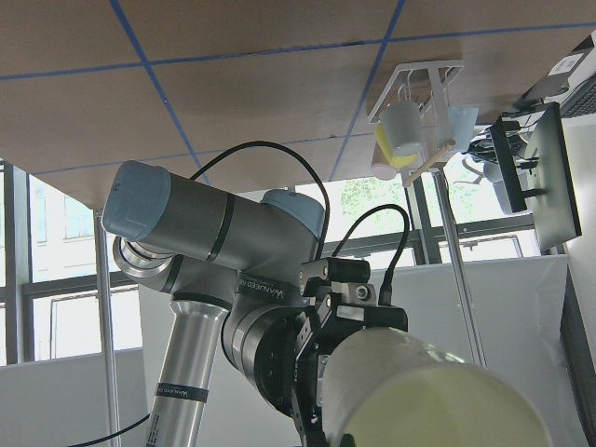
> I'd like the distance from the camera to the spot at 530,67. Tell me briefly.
891 millimeters or so.
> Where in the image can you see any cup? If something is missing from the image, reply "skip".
418,390
